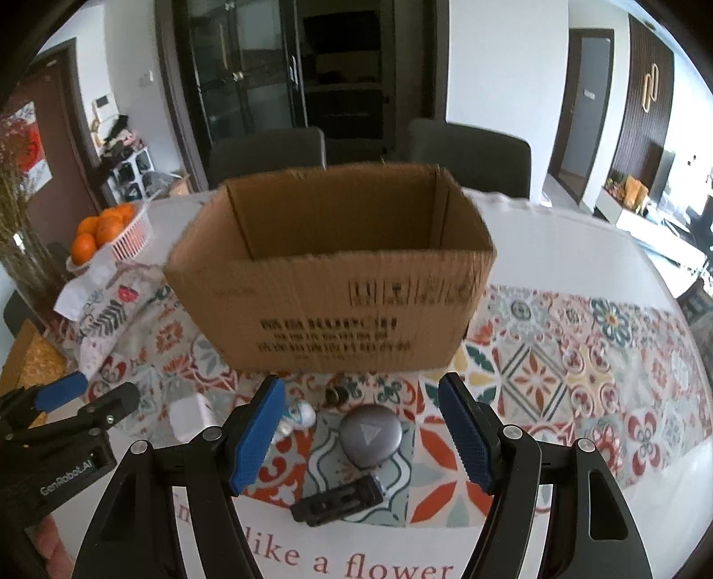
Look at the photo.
### Between the dark cylinder @ (335, 395) and the black clip @ (339, 498), which is nearer the lens? Tell me briefly.
Closer: the black clip

### How far is the black clip @ (339, 498) from the point at (182, 422) in centimetres? Tell me briefly.
approx 16.6 centimetres

### Any idea how far the open box @ (331, 285) is from the point at (154, 381) in centimetres? Tell me briefly.
Estimated: 27.9 centimetres.

### is the point at (359, 409) more distant from the lens than the open box @ (331, 285)
Write 1 for yes and 0 for no.
1

### Find the distance between the patterned runner @ (557, 369) and the camera. (Unit: centimetres) Answer in a sentence.
The depth is 25.7 centimetres.

### Which one's further back, the point at (316, 424) or the grey puck @ (370, 434)? Tell me briefly.
Looks like the point at (316, 424).

